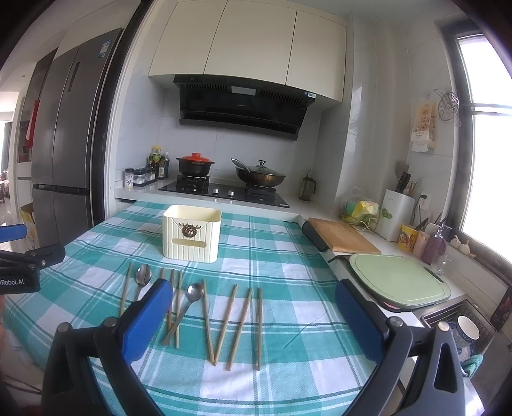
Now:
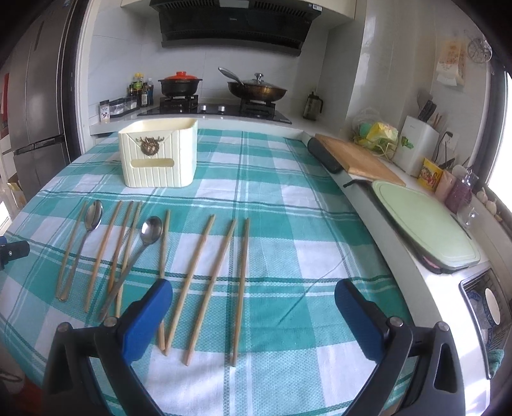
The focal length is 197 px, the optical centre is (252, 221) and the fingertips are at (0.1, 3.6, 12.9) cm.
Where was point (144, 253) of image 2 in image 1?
[191, 306]
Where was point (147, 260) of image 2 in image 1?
[194, 311]
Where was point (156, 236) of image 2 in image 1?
[199, 296]
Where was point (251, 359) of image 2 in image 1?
[268, 366]
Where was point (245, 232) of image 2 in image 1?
[259, 296]
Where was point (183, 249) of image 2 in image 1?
[218, 305]
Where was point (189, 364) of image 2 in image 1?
[230, 370]
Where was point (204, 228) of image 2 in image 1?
[231, 292]
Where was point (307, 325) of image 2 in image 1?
[302, 349]
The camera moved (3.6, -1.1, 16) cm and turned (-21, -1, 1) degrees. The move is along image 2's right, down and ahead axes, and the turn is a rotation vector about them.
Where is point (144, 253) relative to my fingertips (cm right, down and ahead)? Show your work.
Match in image 1: (191, 306)
Lens distortion: too large to triangulate
Depth by eye ≈ 24.9 cm
Right of the camera ≈ -15.6 cm
Down from the camera ≈ 4.7 cm
From the fingertips = (right, down, depth) − fingertips = (-15.6, 4.7, 24.9) − (0.1, 3.6, 12.9) = (-15.7, 1.1, 12.0) cm
Between the fingers? no
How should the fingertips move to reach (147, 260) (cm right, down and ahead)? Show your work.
Match in image 1: (194, 311)
Lens distortion: too large to triangulate
Depth by eye ≈ 24.1 cm
Right of the camera ≈ -14.7 cm
Down from the camera ≈ 5.5 cm
From the fingertips = (right, down, depth) − fingertips = (-14.7, 5.5, 24.1) − (0.1, 3.6, 12.9) = (-14.8, 1.9, 11.2) cm
Between the fingers? no
